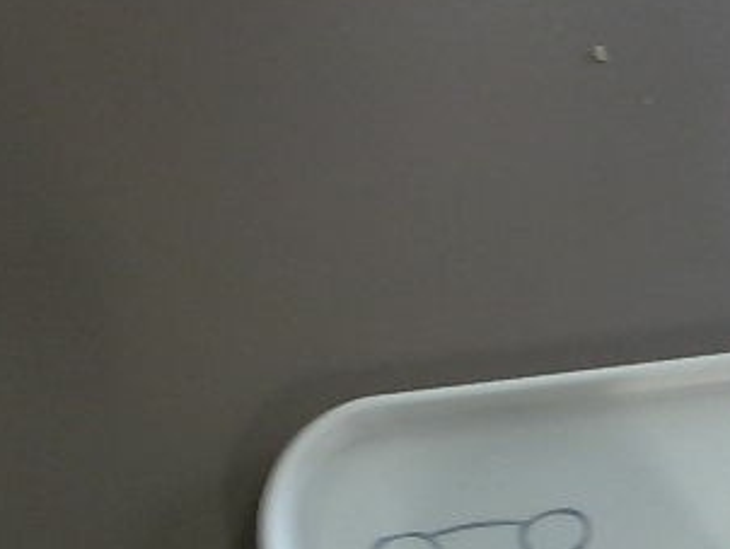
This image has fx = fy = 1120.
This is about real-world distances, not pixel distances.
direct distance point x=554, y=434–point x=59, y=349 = 13.2 centimetres
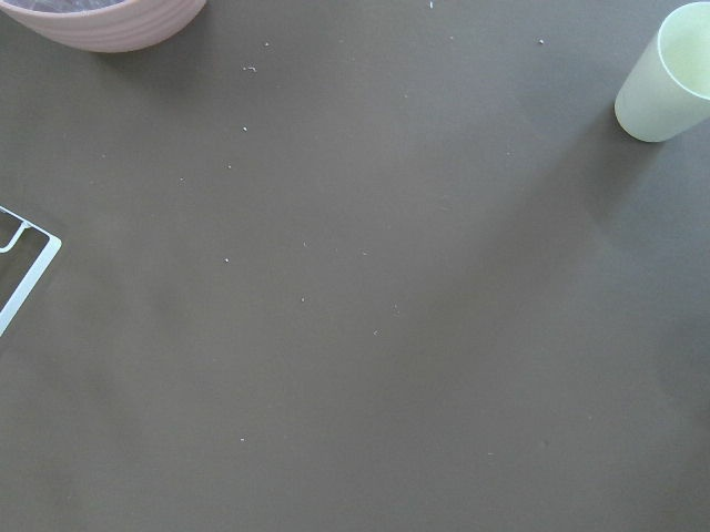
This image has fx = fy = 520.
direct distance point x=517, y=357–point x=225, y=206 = 24.9 centimetres
